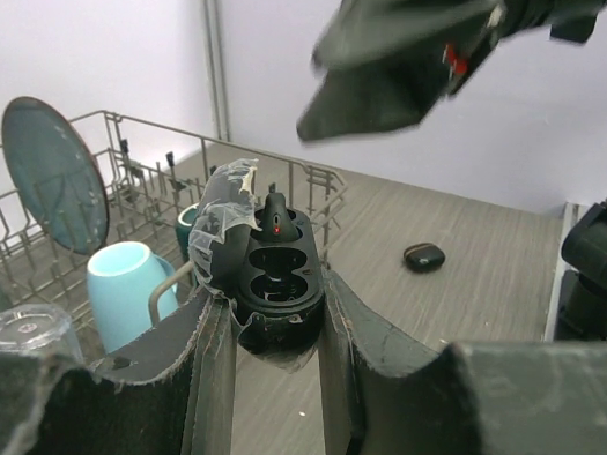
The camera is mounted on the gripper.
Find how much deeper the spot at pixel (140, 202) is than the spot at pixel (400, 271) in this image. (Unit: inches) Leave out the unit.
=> 5.8
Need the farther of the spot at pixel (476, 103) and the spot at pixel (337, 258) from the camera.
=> spot at pixel (476, 103)
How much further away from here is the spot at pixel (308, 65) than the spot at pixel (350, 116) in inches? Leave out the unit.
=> 24.2
